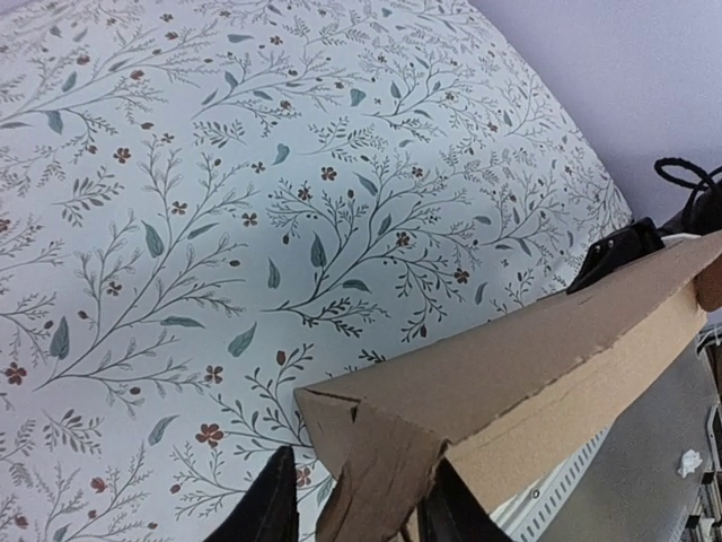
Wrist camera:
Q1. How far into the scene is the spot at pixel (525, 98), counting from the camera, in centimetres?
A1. Somewhere near 57.4 centimetres.

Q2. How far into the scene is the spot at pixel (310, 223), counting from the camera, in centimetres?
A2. Somewhere near 34.2 centimetres.

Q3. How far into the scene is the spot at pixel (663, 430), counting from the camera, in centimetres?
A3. Somewhere near 44.9 centimetres.

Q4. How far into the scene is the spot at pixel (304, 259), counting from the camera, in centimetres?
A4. Somewhere near 32.7 centimetres.

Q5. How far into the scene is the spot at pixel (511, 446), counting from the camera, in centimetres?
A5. Somewhere near 12.2 centimetres.

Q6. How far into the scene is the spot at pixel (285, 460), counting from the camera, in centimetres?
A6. Somewhere near 8.7 centimetres.

